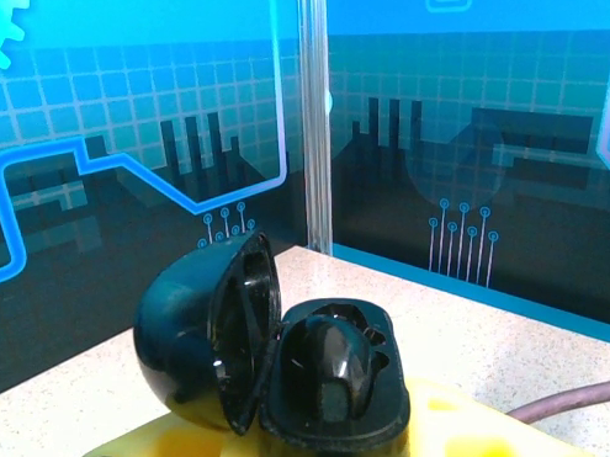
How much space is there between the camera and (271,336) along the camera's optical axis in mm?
83

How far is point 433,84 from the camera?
2.525 ft

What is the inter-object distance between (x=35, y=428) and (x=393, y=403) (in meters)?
0.625

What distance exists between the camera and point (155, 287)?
67 millimetres

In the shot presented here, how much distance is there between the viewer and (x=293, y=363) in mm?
67

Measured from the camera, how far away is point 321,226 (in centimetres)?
100.4

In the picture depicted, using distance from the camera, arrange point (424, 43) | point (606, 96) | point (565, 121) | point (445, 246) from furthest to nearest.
point (445, 246)
point (424, 43)
point (565, 121)
point (606, 96)

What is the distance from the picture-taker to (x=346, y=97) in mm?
891

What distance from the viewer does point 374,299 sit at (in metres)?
0.782

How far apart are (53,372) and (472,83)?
730 millimetres

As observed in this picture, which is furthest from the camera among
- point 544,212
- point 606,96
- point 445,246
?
point 445,246

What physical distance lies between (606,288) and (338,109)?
0.547m

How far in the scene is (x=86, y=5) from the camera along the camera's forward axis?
24.07 inches

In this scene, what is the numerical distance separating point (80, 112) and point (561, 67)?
644 mm

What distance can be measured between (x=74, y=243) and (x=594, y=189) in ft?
2.368

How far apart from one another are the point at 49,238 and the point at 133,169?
0.146 meters

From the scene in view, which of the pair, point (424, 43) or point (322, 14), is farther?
point (322, 14)

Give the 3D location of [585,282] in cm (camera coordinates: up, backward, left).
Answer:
(-8.2, -69.9, -42.5)

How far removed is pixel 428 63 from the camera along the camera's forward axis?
0.766 metres

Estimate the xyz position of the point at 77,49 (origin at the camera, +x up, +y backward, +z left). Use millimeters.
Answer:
(224, -613, 285)

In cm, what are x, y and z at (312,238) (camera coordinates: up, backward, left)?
(-2.1, -102.0, -1.7)

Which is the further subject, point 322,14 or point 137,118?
point 322,14

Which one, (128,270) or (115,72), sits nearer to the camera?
(115,72)
